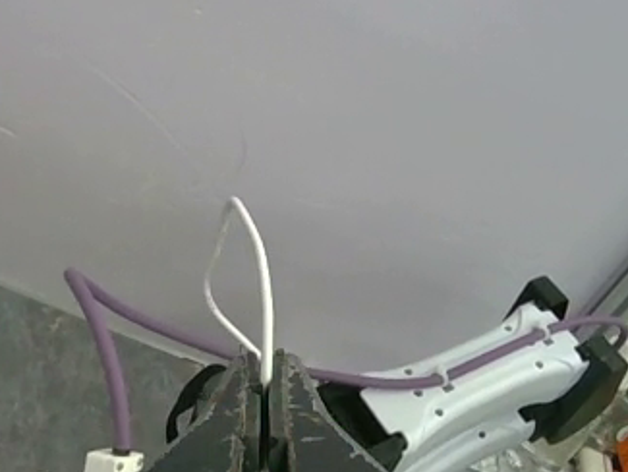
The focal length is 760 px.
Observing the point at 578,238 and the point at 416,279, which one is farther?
the point at 416,279

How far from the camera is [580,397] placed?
1.825 feet

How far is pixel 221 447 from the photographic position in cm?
9.4

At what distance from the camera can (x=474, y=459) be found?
591 mm

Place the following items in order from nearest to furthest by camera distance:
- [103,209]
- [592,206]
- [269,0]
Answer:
1. [269,0]
2. [592,206]
3. [103,209]

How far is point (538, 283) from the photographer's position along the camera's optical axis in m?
0.575

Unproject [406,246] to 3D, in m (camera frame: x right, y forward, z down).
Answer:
(0.095, 0.790, 0.012)

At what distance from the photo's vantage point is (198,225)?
0.806 m

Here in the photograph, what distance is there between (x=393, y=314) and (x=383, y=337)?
0.036 m

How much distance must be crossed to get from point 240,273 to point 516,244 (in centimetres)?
29.2

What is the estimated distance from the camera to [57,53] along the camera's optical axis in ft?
2.360

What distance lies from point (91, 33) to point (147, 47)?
54mm

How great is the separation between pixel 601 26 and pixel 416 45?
0.152 metres

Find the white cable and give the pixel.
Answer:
(259, 262)

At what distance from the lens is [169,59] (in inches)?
27.90

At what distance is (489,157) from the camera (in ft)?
2.377

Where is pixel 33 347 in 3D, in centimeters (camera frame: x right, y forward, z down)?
(-29.7, 78.4, 11.8)

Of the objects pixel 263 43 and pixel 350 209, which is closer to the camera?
pixel 263 43
